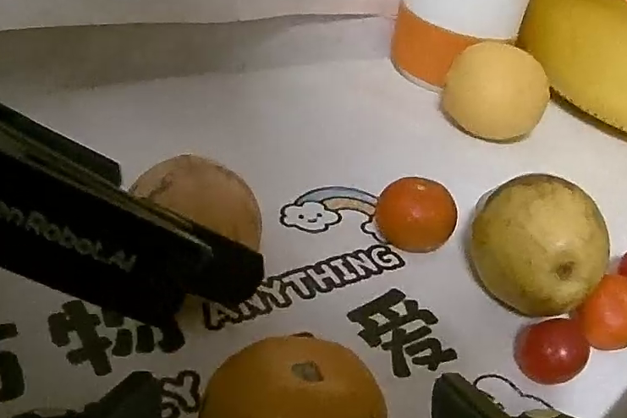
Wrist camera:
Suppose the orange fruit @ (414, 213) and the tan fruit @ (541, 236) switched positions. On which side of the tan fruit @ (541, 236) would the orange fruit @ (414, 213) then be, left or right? right
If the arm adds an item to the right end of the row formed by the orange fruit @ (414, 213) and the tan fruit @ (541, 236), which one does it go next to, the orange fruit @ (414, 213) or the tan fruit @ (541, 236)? the tan fruit
